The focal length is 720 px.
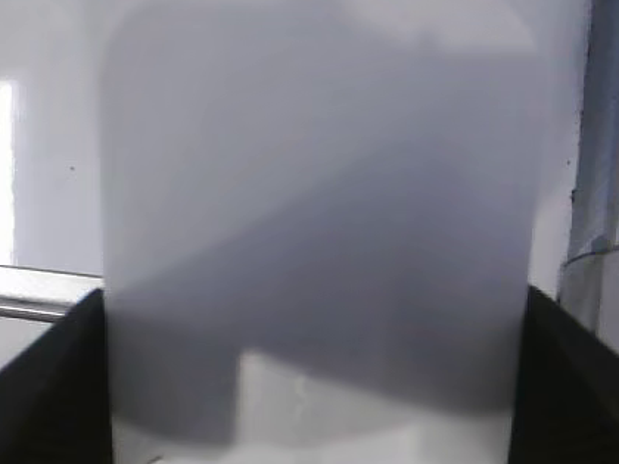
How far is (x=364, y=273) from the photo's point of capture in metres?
0.113

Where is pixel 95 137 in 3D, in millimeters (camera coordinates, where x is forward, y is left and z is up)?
(249, 74, 33)

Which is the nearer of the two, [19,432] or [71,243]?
[19,432]

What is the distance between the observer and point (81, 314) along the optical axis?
105 mm

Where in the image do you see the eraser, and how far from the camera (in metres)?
(320,177), 0.110 metres

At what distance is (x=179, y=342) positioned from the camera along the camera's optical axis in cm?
11.5

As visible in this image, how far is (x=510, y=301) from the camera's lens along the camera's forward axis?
110mm

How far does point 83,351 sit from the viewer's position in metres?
0.097

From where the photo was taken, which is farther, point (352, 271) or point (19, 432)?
point (352, 271)

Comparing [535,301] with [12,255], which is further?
[12,255]

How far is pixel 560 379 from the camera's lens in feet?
0.307

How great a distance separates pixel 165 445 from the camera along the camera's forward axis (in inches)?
4.82

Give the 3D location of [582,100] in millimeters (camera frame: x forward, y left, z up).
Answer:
(219, -84, 40)

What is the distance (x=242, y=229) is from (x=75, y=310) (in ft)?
0.088

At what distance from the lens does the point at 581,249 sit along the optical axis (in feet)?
0.736

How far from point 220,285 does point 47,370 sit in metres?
0.030

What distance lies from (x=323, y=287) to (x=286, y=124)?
2.6 cm
